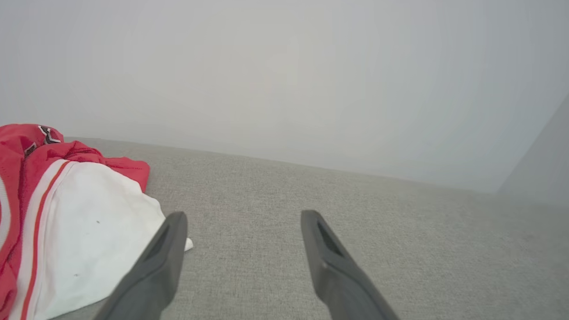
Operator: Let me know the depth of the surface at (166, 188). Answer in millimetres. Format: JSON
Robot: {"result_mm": 320}
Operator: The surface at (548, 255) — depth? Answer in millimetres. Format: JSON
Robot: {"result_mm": 373}
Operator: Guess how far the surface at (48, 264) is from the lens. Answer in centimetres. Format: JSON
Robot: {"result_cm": 18.3}
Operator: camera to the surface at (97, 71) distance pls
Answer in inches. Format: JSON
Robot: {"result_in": 20.5}
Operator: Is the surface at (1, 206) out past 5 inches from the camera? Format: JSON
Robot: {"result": true}
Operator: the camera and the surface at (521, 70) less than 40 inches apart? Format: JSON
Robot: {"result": true}
